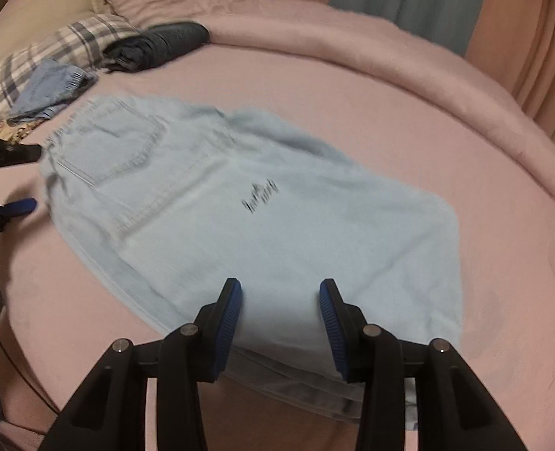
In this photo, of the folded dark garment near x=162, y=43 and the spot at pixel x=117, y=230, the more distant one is the folded dark garment near x=162, y=43.
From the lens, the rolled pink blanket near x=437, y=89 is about 35.5 cm away.
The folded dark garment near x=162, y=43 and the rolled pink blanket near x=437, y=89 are 59.3 cm apart.
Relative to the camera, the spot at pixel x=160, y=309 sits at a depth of 13.6 cm.
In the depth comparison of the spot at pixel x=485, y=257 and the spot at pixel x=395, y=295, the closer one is the spot at pixel x=395, y=295.
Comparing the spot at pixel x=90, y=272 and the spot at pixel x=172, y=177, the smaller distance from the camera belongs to the spot at pixel x=90, y=272.
